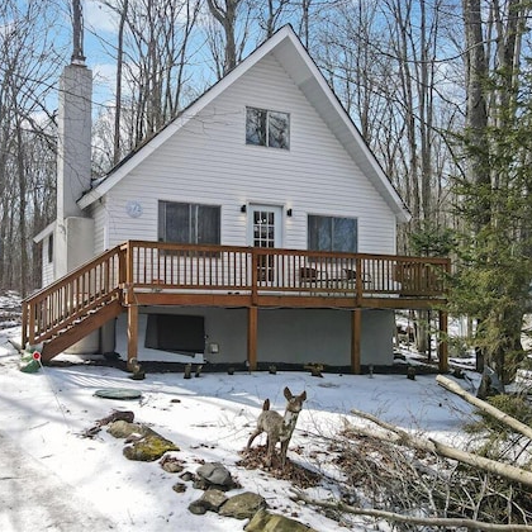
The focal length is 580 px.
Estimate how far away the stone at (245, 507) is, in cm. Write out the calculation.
Endpoints: (218, 512), (265, 500)
Real size ≈ 37.9 cm
Size in pixels = √((265 - 218)² + (512 - 500)²) = 49 px
Distance = focal length × real size / size in pixels = 580 × 37.9 / 49 = 448.6 cm
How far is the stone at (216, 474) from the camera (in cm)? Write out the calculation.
Endpoints: (196, 474), (235, 481)
Real size ≈ 34.0 cm
Size in pixels = √((235 - 196)² + (481 - 474)²) = 40 px
Distance = focal length × real size / size in pixels = 580 × 34.0 / 40 = 493.0 cm
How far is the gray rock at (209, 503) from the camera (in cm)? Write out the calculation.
Endpoints: (194, 514), (222, 491)
Real size ≈ 28.4 cm
Size in pixels = √((222 - 194)² + (514 - 491)²) = 36 px
Distance = focal length × real size / size in pixels = 580 × 28.4 / 36 = 457.6 cm
